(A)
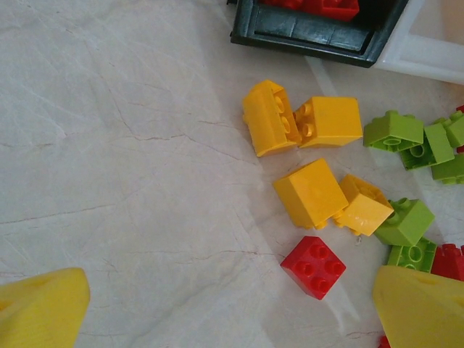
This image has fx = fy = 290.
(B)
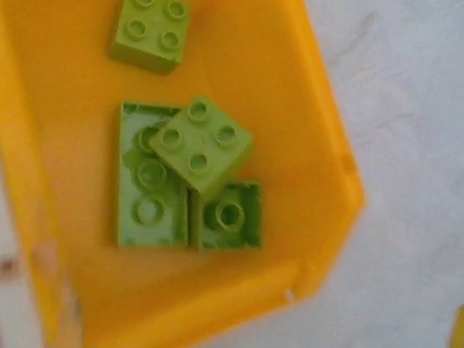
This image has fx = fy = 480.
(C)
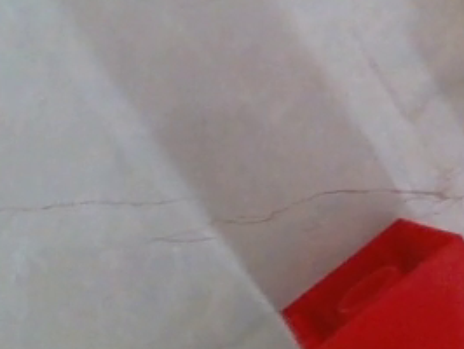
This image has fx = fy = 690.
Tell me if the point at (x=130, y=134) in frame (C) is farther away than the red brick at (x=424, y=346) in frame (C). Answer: Yes
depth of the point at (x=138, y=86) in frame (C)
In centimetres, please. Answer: 13.4
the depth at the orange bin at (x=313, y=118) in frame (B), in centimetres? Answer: 18.5
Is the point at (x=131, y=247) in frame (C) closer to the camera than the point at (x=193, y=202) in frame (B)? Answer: Yes
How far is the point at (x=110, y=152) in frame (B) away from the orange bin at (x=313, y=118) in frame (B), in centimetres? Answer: 9.3
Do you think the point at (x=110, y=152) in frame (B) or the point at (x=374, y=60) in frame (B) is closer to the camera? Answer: point at (x=110, y=152) in frame (B)
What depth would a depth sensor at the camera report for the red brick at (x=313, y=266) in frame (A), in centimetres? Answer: 19.7
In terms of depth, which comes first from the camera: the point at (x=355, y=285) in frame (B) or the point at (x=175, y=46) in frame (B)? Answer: point at (x=175, y=46) in frame (B)
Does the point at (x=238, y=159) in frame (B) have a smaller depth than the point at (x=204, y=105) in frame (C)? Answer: No
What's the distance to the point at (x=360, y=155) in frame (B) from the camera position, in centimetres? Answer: 29.0
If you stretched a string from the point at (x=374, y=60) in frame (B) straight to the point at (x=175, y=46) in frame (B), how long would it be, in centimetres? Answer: 14.7
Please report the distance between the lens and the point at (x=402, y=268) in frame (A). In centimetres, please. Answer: 8.5
